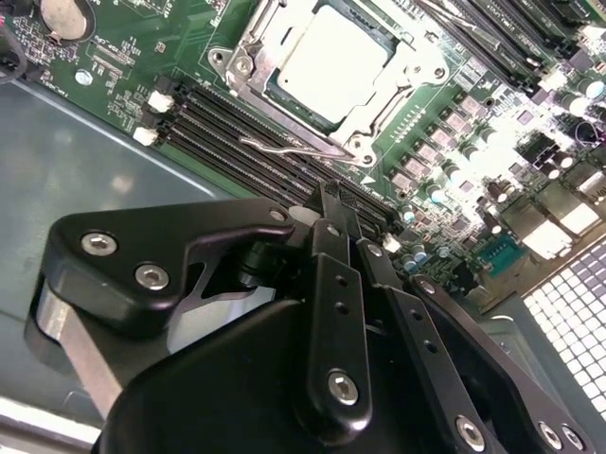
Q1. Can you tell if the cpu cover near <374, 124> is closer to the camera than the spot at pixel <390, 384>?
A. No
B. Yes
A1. A.

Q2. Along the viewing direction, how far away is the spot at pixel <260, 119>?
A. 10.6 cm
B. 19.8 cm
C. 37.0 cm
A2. B.

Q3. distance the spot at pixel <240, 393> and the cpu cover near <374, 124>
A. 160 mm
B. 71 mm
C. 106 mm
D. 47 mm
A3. A.

